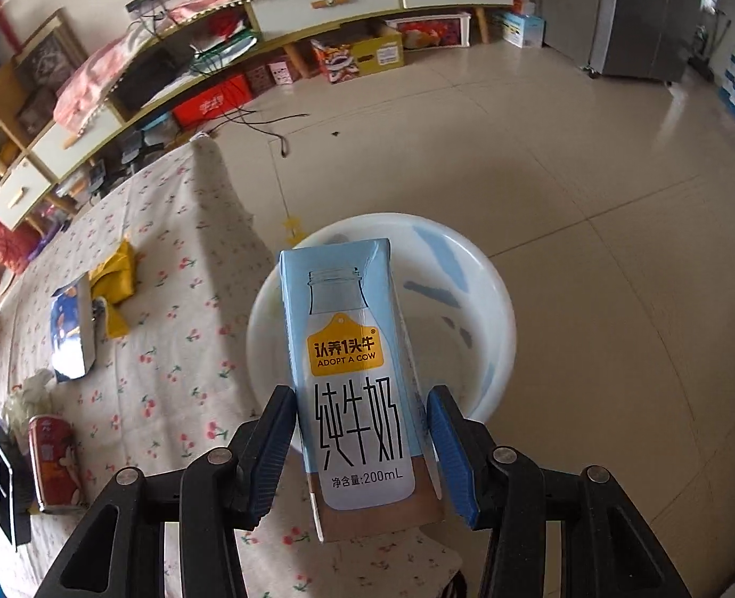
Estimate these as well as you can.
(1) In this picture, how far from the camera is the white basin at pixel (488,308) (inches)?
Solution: Looks like 8.9 inches.
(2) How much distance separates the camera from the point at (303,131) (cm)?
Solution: Somewhere near 82.3 centimeters.
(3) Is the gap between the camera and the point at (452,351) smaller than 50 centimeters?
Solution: Yes.
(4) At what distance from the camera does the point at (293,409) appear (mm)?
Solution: It's 107 millimeters away.
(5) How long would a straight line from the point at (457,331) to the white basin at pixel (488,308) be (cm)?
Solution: roughly 11.4 centimeters
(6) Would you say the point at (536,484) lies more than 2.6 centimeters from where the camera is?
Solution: Yes.
